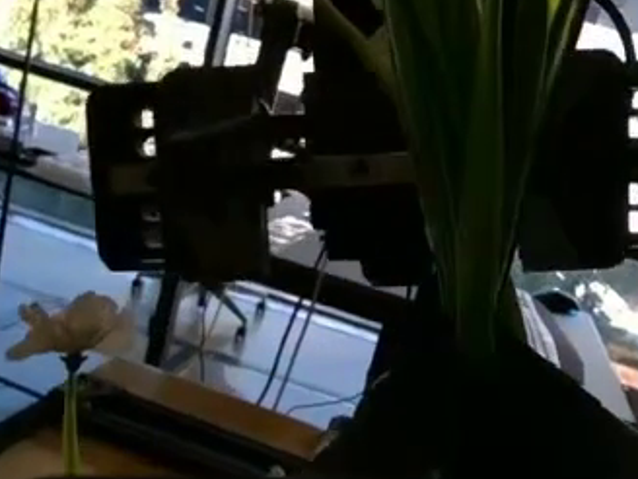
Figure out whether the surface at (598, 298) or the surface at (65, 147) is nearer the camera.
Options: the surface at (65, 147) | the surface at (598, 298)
the surface at (65, 147)
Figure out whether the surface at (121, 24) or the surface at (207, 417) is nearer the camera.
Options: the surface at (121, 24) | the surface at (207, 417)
the surface at (207, 417)
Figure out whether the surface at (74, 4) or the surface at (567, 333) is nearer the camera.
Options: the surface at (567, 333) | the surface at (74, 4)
the surface at (567, 333)
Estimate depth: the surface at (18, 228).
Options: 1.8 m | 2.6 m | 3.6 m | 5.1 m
3.6 m
